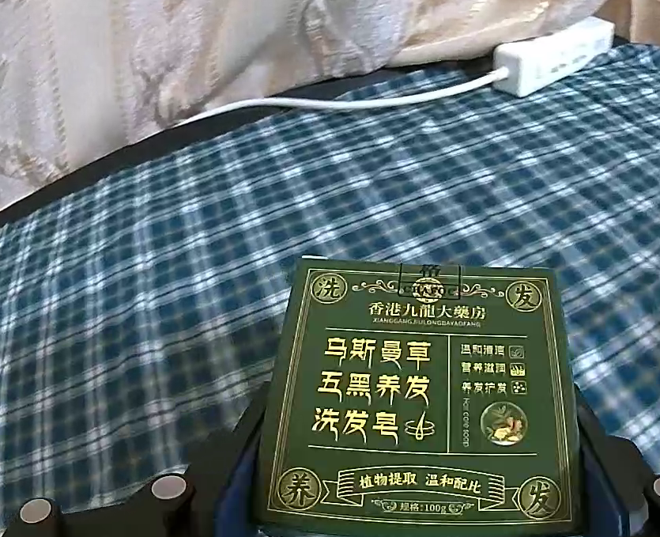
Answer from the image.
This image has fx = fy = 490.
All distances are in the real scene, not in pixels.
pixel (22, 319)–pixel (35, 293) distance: 0.9 inches.
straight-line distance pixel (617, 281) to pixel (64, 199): 17.0 inches.
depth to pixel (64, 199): 15.4 inches.
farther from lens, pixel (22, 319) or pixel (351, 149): Pixel (351, 149).
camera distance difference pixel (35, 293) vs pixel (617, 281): 3.0 inches.
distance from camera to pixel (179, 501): 3.0 inches.
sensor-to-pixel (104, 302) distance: 11.1 inches.
